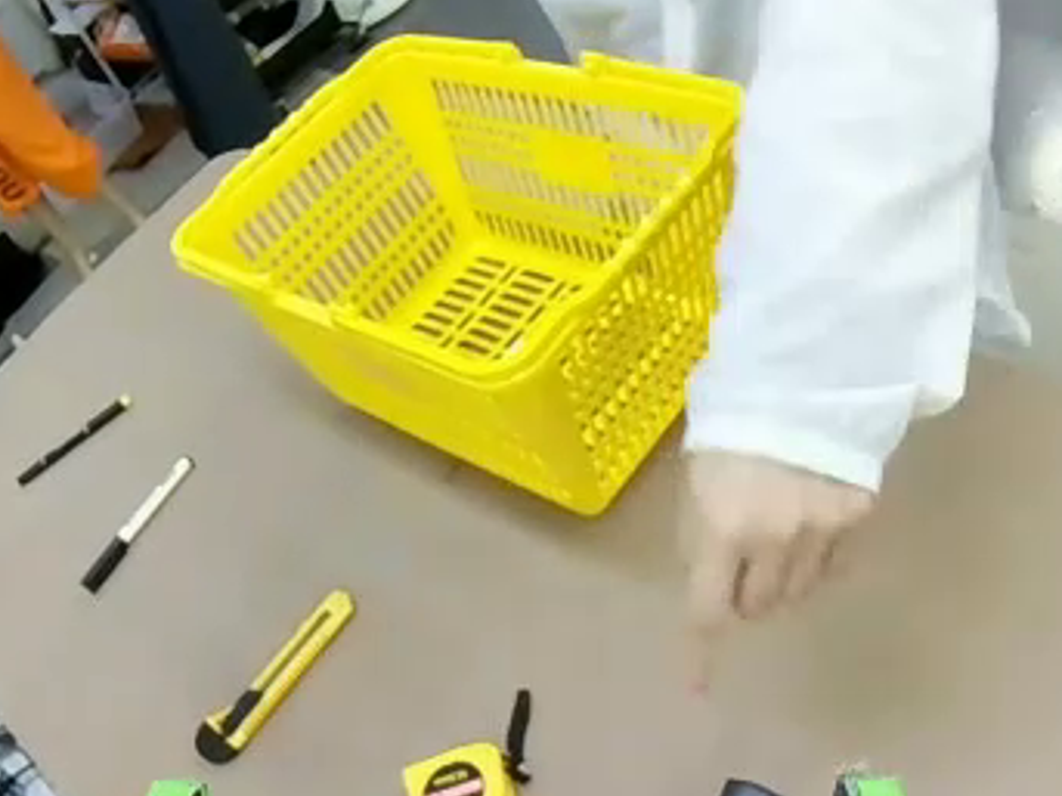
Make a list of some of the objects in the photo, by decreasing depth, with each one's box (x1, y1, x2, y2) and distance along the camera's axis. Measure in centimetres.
- yellow plastic basket: [173, 37, 740, 514]; 91.4 cm
- yellow utility knife: [195, 592, 356, 765]; 71.2 cm

